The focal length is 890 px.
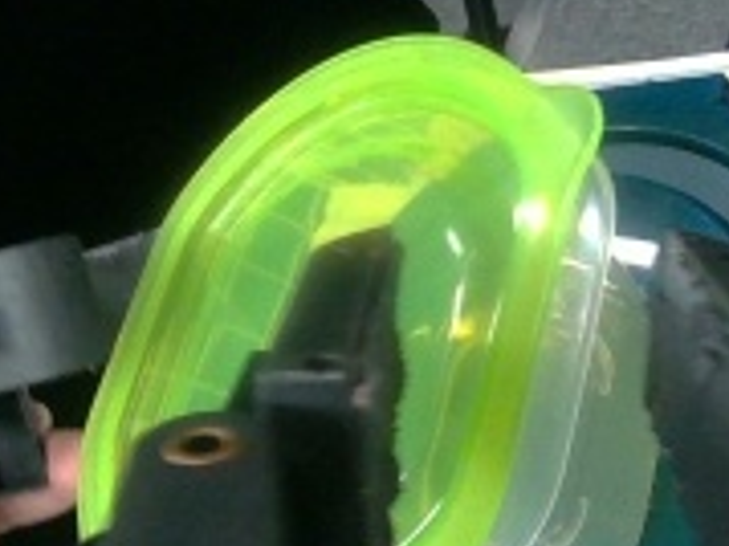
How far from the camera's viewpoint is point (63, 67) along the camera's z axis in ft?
3.75

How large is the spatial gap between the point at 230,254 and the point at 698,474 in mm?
108

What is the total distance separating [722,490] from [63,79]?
117.2cm

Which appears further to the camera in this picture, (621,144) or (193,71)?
(193,71)

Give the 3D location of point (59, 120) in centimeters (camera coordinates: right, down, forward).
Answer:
(-38.3, -19.4, 115.2)

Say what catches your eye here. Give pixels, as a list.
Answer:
- green lid [356, 205]

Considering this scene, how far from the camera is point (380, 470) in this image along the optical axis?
79 mm

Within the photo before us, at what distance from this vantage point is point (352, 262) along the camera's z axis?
3.72 inches

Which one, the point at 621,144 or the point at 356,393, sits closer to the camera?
the point at 356,393

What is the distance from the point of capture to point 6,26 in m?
1.09

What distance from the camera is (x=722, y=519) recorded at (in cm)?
8.2

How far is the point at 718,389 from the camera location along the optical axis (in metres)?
0.08

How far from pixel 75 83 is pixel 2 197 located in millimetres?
171

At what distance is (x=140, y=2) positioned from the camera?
3.907ft

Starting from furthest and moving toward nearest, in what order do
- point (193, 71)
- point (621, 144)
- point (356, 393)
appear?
point (193, 71) > point (621, 144) > point (356, 393)

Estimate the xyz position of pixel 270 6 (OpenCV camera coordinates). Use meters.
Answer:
(-0.134, -0.391, 1.307)

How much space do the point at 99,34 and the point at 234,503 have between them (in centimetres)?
119.4

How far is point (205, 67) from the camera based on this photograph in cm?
126.2
